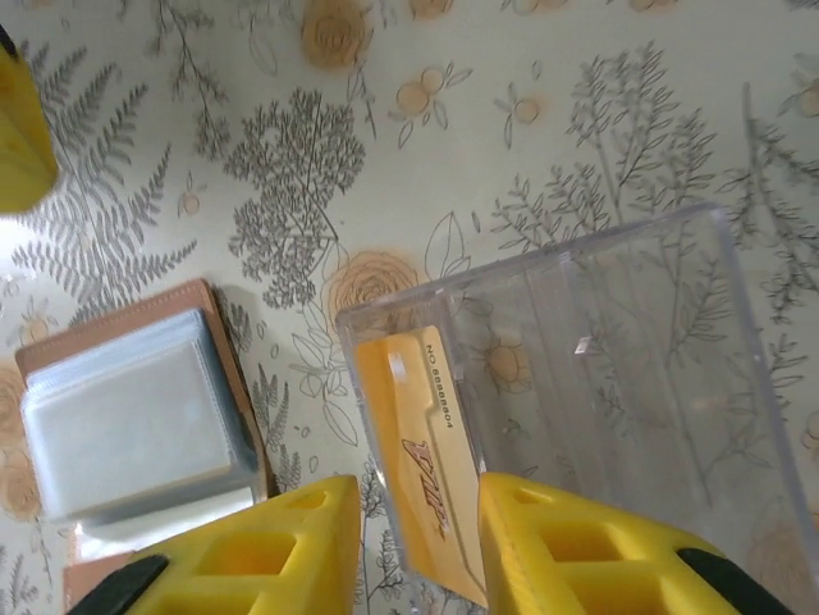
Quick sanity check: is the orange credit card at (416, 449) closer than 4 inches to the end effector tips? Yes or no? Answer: yes
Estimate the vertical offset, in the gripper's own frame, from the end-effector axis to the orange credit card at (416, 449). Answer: down by 1.5 inches
